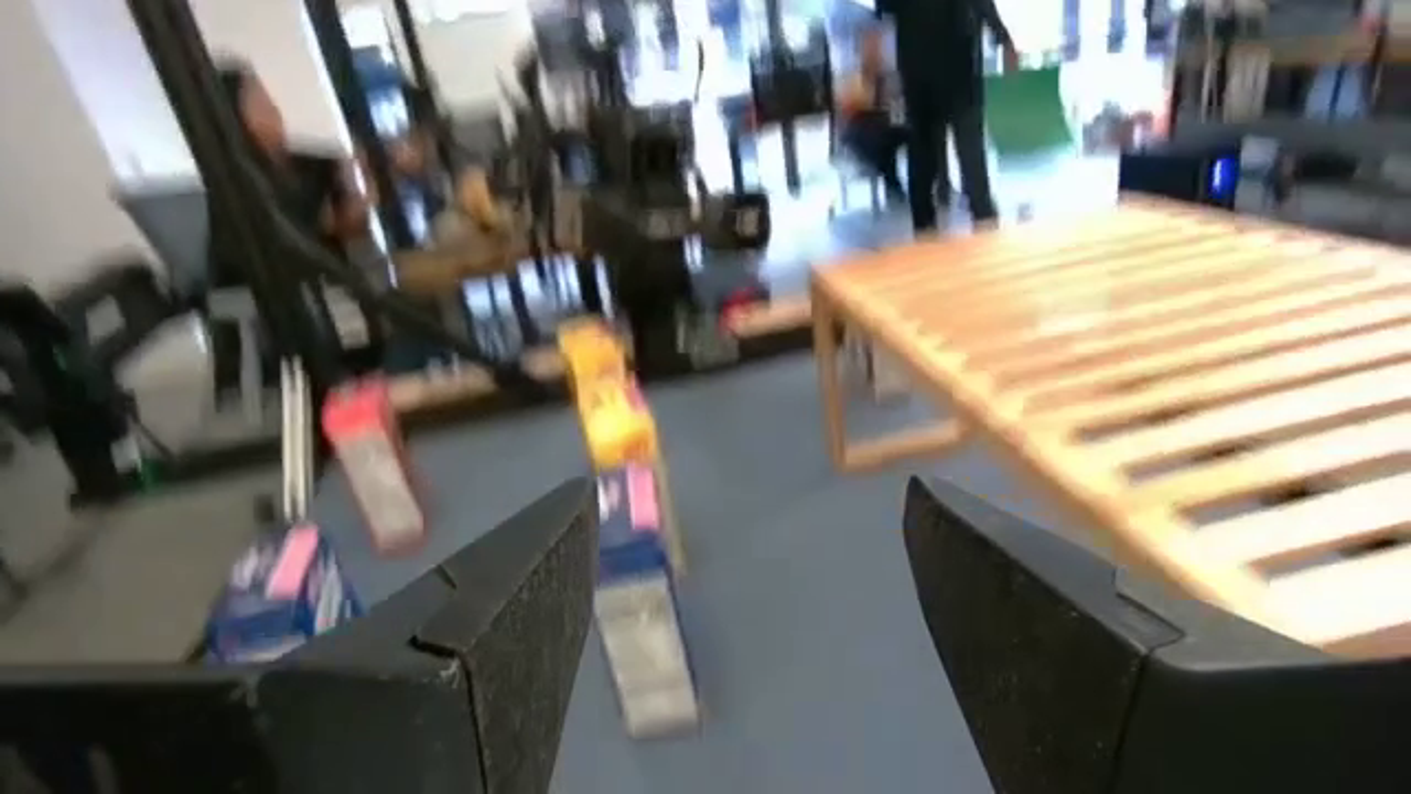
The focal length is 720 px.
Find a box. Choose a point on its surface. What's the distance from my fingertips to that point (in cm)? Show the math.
Where the fingertips would meet: pixel (768, 514), depth ≈ 10.9 cm
Box: pixel (287, 598), depth ≈ 33.4 cm
Ahead = object depth − fingertip depth = 33.4 − 10.9 = 22.5 cm
Right of the fingertips ≈ -20.4 cm
Down from the fingertips ≈ 7.9 cm
Distance = √(ahead² + right² + down²) = √(22.5² + (-20.4)² + 7.9²) = 31.4 cm
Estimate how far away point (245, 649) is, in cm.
33.0
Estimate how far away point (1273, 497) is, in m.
0.232
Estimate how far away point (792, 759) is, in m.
0.352
